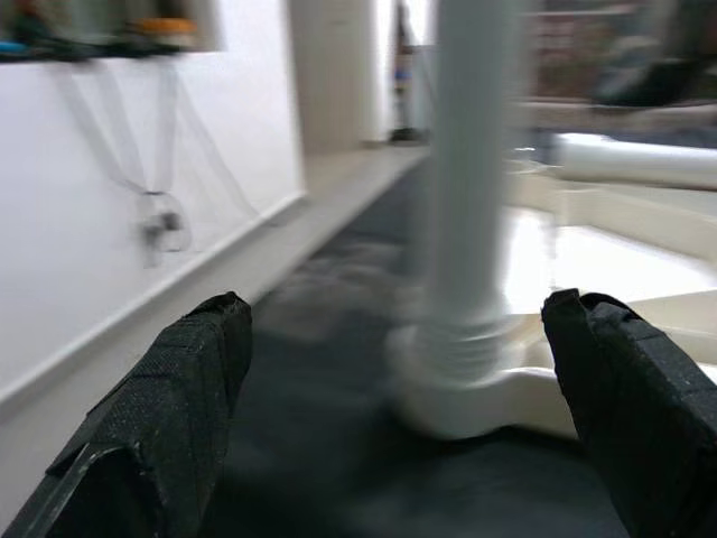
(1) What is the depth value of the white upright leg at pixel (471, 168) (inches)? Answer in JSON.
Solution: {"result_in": 5.7}
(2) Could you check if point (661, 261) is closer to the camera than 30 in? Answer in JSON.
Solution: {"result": true}
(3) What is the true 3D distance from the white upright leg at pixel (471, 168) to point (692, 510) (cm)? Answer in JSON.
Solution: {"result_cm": 10.5}
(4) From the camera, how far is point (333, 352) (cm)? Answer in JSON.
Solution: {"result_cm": 27.6}
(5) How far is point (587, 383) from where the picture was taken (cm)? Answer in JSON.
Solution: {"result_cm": 8.4}
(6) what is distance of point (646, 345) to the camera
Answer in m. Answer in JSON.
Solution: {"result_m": 0.074}
